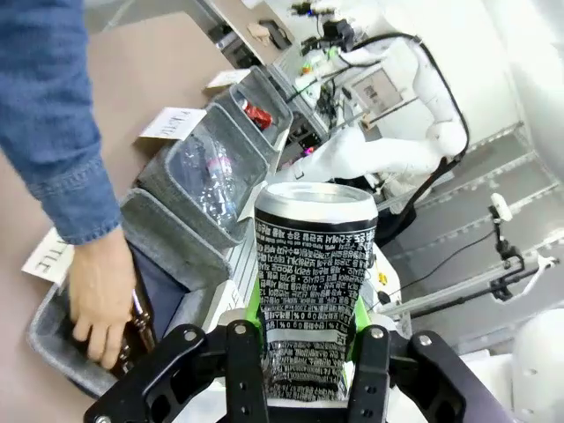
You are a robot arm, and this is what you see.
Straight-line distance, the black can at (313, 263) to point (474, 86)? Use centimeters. 391.5 centimeters
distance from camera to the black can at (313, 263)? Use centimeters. 11.0 centimeters
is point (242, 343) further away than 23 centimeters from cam No
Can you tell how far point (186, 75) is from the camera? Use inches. 34.4 inches
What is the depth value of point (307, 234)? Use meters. 0.106 meters
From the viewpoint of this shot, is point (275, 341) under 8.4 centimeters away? No
